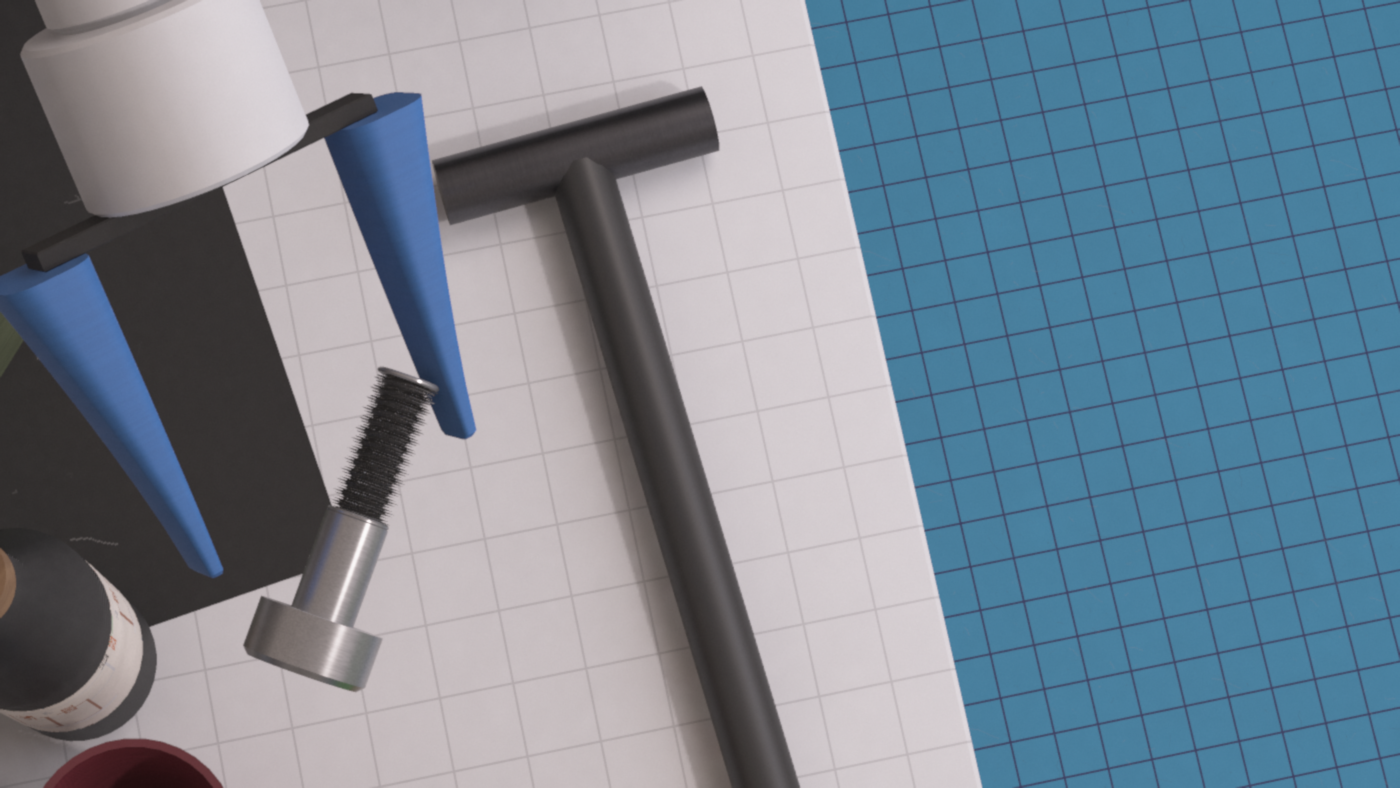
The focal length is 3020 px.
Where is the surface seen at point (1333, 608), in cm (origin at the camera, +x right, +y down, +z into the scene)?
(43.0, 14.5, 204.7)

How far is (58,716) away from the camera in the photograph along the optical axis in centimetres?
106.1

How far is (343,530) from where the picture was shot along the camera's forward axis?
88.2 centimetres

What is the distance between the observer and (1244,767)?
2.023 metres

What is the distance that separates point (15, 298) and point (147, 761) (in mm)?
300

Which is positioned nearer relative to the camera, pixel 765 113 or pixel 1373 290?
pixel 765 113

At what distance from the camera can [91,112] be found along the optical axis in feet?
2.679

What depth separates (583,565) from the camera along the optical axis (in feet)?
3.830

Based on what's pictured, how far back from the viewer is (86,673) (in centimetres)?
102.5

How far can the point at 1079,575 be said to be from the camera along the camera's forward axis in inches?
80.51

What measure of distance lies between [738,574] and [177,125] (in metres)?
0.412

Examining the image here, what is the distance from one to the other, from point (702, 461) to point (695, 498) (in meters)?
0.031

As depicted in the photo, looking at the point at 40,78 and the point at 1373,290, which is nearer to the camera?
the point at 40,78

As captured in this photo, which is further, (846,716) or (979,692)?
(979,692)

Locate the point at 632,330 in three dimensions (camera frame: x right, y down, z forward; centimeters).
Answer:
(-2.6, -2.4, 116.1)

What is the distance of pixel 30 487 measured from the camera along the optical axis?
1164mm

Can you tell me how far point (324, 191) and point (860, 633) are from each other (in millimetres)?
273
